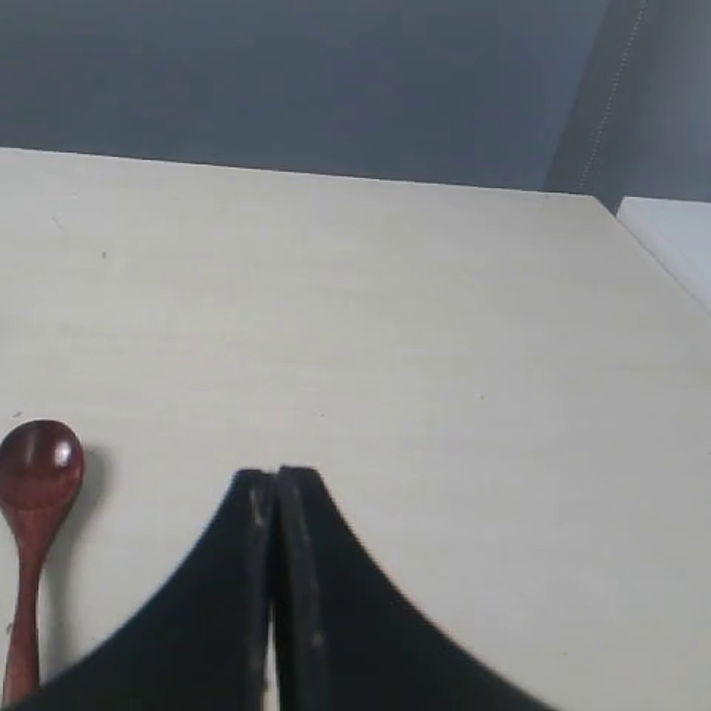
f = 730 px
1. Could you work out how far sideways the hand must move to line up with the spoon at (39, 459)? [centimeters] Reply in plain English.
Just about 10.8 cm left.
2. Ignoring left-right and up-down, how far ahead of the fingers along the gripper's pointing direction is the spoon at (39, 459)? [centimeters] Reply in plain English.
That'd be 19.1 cm.
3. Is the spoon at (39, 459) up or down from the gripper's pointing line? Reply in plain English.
You'd move down.
